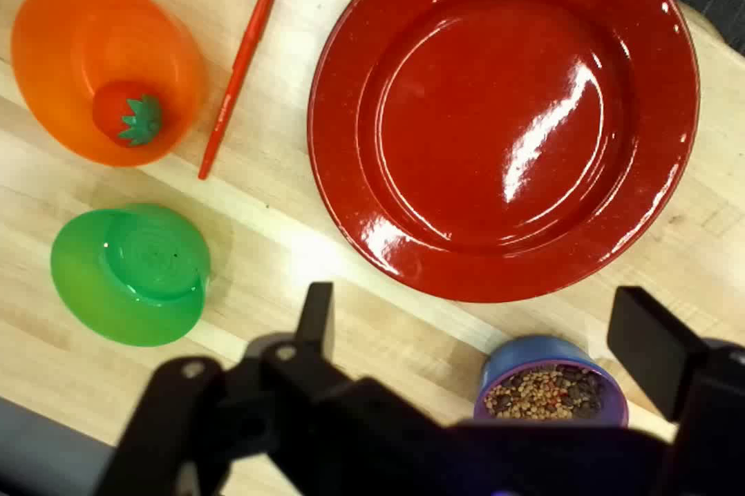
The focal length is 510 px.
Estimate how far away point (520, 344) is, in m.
0.43
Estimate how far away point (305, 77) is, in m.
0.36
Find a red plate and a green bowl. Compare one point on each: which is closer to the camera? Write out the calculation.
Red plate: pixel (504, 108), depth ≈ 35.9 cm
Green bowl: pixel (129, 251), depth ≈ 43.0 cm
Depths: 35.9 < 43.0
Closer to the camera: red plate
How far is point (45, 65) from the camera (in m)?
0.35
